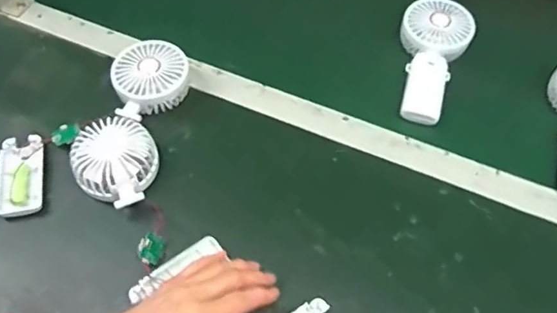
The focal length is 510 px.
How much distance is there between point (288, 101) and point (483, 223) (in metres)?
0.252

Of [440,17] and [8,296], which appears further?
[440,17]

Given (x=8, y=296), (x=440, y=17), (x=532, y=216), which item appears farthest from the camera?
(x=440, y=17)

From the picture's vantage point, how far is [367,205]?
21.43 inches

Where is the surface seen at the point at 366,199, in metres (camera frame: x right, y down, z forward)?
(0.093, 0.045, 0.548)

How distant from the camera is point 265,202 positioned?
1.816 ft

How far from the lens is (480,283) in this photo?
507 mm

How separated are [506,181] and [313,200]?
0.211 metres

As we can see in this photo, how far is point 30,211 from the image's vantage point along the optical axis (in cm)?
51.2

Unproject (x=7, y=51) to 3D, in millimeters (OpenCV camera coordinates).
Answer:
(-347, -134, 632)

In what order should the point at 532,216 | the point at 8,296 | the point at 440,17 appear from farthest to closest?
the point at 440,17
the point at 532,216
the point at 8,296

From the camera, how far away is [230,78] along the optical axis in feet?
2.055

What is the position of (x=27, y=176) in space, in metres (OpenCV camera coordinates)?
(-0.266, 0.021, 0.527)

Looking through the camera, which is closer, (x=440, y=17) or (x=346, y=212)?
(x=346, y=212)

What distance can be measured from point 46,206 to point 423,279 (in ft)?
1.267

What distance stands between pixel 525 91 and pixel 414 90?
0.195m

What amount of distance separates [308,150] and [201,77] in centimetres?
16.0

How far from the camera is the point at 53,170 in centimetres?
53.7

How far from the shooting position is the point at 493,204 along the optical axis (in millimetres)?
547

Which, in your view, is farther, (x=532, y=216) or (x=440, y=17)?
(x=440, y=17)

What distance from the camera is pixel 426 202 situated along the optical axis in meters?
0.543

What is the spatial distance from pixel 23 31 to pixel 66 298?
1.232ft

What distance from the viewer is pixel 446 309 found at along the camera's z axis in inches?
19.15
